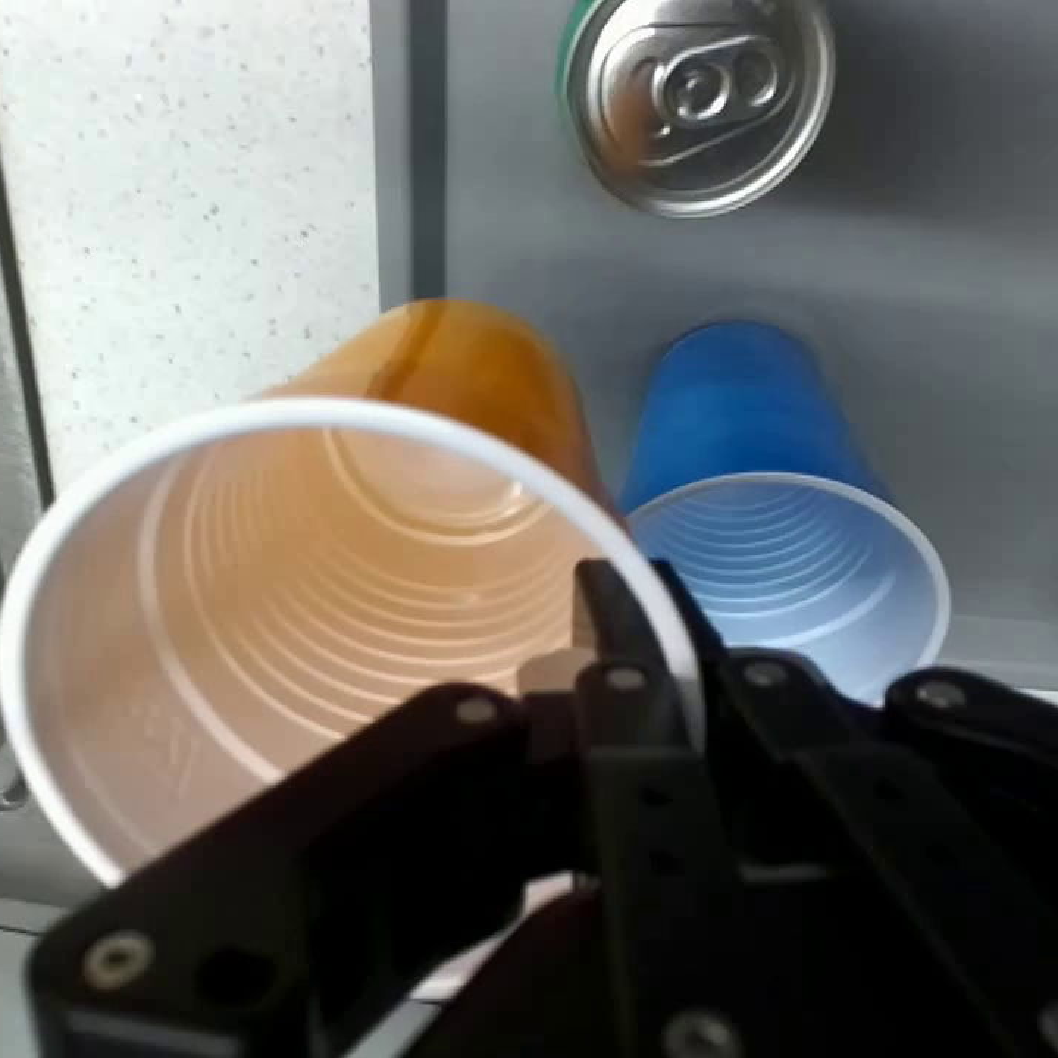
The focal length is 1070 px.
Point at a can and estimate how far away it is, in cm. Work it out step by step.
Position in the image: (697, 78)
Edge pixels: (567, 109), (826, 109)
Apparent span = 826 − 567 = 259 px
Actual span ≈ 5.2 cm
Distance from the camera = focal length × actual span ÷ apparent span = 1070 × 5.2 ÷ 259 = 21.5 cm
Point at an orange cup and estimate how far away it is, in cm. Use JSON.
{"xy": [304, 560], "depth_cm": 22.4}
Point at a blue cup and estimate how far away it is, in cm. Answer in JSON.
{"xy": [736, 475], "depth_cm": 25.2}
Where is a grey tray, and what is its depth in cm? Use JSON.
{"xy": [1055, 244], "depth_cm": 32.7}
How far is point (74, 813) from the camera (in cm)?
15.9
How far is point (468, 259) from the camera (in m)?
0.356
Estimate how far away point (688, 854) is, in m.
0.089
